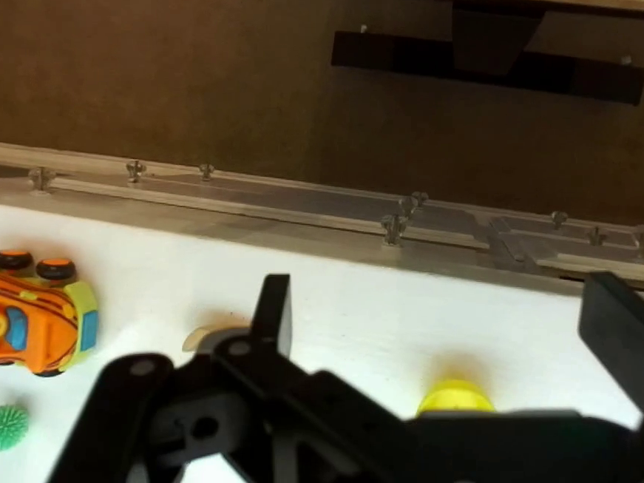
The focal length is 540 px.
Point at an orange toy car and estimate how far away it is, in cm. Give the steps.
Location: (19, 320)
Edge pixels: (17, 362), (29, 254)
Span in the image = √((29 − 17)² + (362 − 254)²) = 109 px
Real span ≈ 9.1 cm
Distance = focal length × real span ÷ span in the image = 540 × 9.1 ÷ 109 = 45.1 cm
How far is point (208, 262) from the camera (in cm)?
44.0
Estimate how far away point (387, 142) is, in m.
1.200
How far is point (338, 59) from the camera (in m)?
1.153
